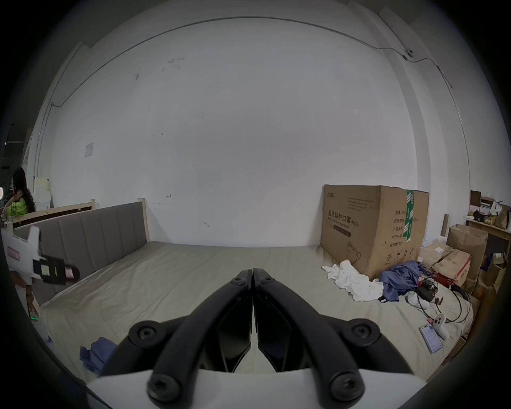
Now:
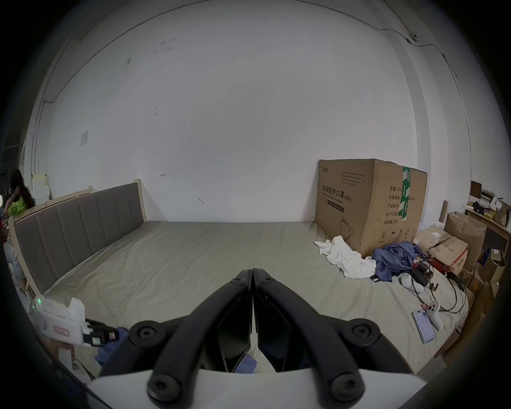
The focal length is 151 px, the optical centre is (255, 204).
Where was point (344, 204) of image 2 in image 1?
[351, 229]
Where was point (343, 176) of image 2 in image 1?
[350, 202]
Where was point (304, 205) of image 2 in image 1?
[310, 229]
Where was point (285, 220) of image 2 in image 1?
[291, 244]
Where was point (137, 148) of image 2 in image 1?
[143, 167]
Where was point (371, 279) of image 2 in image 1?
[379, 300]
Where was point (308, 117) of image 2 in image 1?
[313, 143]
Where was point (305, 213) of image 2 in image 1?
[310, 238]
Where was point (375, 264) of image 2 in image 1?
[383, 286]
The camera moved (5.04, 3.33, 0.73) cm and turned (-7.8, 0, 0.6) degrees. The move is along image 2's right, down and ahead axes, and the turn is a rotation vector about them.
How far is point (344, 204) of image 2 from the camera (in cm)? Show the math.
Same point in image 1: (351, 229)
Lens distortion: too large to triangulate
Depth ≈ 74.5 cm
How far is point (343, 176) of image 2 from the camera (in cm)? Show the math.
Same point in image 1: (350, 202)
Lens distortion: too large to triangulate
Depth ≈ 74.6 cm
